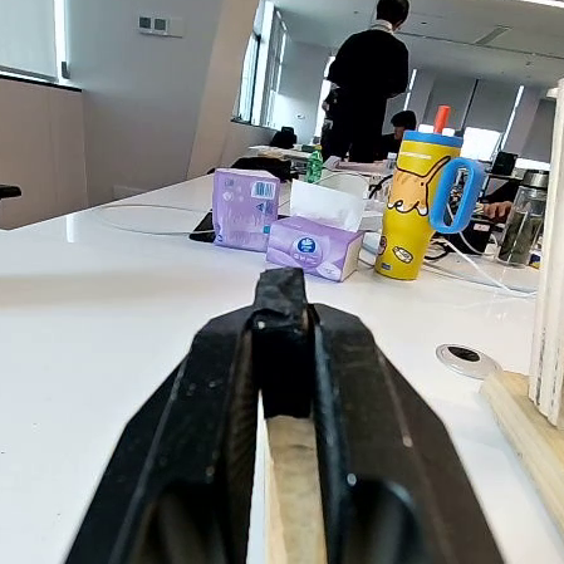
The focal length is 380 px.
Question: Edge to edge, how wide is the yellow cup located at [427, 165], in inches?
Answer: 4.3 in

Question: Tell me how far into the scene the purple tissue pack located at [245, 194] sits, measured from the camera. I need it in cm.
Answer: 52.3 cm

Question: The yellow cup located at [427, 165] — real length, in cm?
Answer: 18.9 cm

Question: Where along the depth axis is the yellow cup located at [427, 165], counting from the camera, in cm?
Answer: 51.0 cm

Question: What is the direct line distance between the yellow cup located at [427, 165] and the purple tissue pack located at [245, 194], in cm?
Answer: 24.8 cm

